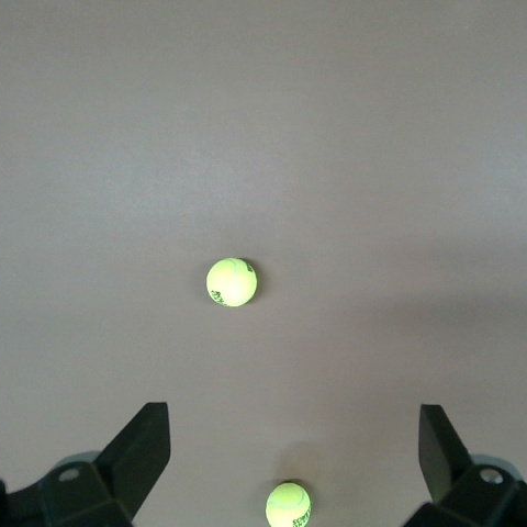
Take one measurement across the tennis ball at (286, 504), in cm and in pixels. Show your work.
Actual span ≈ 6.4 cm
Edges: (267, 504), (310, 504)
Span in the image = 310 - 267 = 43 px
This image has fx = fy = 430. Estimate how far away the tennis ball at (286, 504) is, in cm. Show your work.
Distance from the camera = focal length * actual span / span in the image = 430 * 6.4 / 43 = 64.0 cm
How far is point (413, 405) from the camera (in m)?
0.654
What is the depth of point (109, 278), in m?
0.630
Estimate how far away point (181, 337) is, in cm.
64.2
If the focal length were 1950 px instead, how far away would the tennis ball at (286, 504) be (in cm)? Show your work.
Distance from the camera = focal length * actual span / span in the image = 1950 * 6.4 / 43 = 290.2 cm
